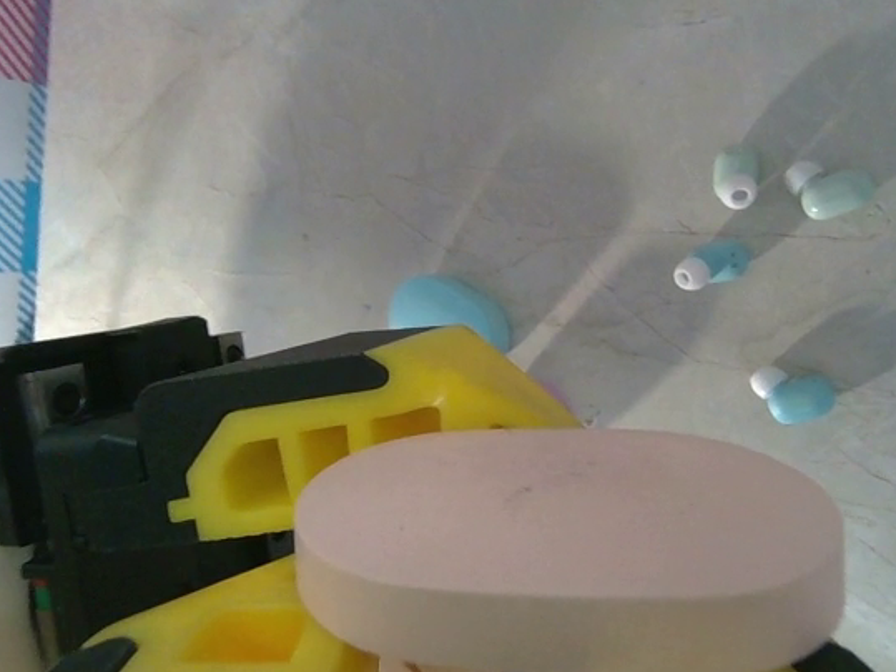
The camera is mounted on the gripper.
- Along the viewing direction, how far away is the pink charging case @ (x=567, y=549)?
A. 9cm
B. 19cm
C. 13cm
D. 6cm
- D.
- For alignment with the pink charging case @ (x=567, y=549), what lateral step should the arm take? (Unit: centimeters) A rough figure will do.
- 1cm right
